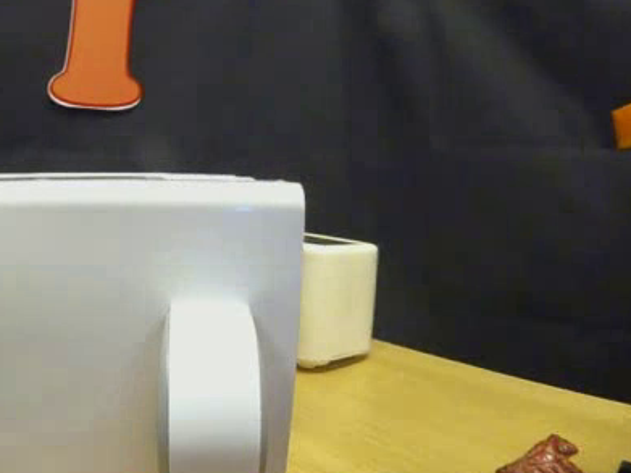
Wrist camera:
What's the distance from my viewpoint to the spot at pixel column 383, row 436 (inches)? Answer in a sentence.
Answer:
In camera coordinates, the spot at pixel column 383, row 436 has a depth of 17.7 inches.
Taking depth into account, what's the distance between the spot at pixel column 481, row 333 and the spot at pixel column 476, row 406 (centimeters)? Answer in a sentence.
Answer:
The 3D distance between the spot at pixel column 481, row 333 and the spot at pixel column 476, row 406 comes to 53.5 centimeters.
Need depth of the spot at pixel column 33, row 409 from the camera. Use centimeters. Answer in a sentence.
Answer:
Along the camera's viewing axis, the spot at pixel column 33, row 409 is 11.5 centimeters out.
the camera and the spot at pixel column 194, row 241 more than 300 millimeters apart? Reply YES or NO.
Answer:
NO.
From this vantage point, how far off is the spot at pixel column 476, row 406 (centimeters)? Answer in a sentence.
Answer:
The spot at pixel column 476, row 406 appears at a camera distance of 53.1 centimeters.
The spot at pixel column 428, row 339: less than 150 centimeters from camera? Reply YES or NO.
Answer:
YES.
